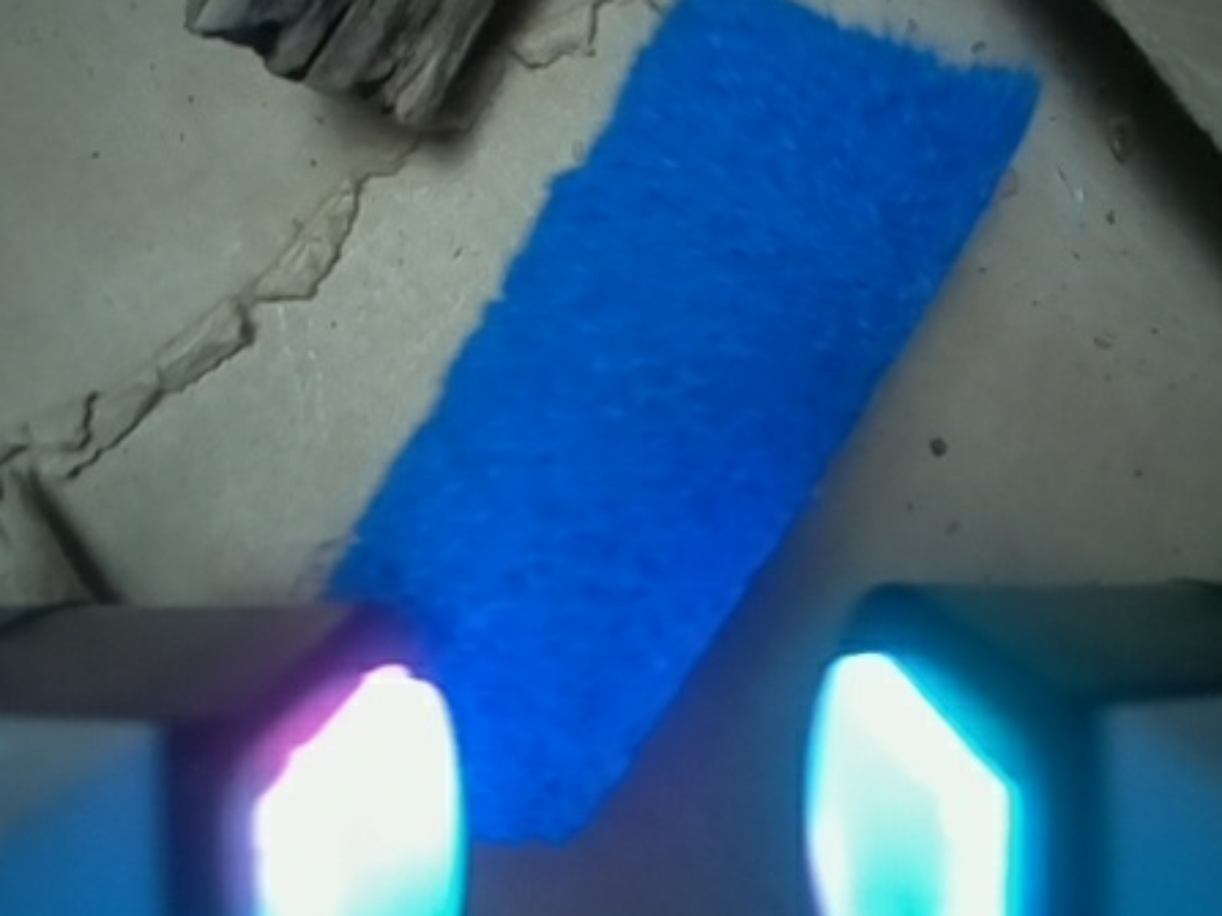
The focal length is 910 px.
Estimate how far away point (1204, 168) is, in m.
0.088
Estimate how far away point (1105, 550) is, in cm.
8.4
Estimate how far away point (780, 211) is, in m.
0.079
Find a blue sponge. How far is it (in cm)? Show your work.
Pixel: (717, 285)
Endpoints: (498, 300), (810, 491)
Size in pixels = √((810 − 498)² + (491 − 300)²) = 366 px
Real size ≈ 3.2 cm
Distance = focal length × real size ÷ size in pixels = 910 × 3.2 ÷ 366 = 8.0 cm
